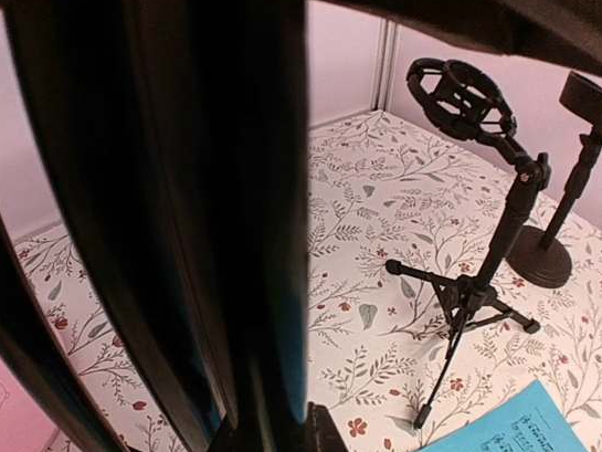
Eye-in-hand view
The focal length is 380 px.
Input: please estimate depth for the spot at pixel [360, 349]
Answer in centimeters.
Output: 33.8 cm
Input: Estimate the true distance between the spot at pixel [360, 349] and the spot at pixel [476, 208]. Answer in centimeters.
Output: 31.9 cm
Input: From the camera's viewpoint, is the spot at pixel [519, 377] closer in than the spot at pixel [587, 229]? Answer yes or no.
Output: yes
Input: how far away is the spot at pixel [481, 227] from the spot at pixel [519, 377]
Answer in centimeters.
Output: 23.7 cm
